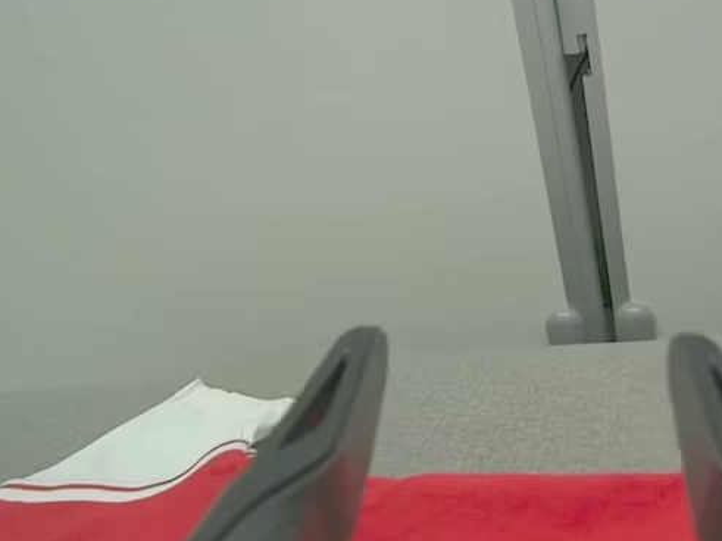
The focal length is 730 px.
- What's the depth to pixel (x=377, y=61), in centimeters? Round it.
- Depth: 67 centimeters.
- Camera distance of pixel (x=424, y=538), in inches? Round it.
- The depth is 11 inches.
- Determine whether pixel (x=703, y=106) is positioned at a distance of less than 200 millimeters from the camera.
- nope
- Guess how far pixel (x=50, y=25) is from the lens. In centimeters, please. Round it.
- Its depth is about 79 centimeters.
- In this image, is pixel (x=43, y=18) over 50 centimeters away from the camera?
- yep
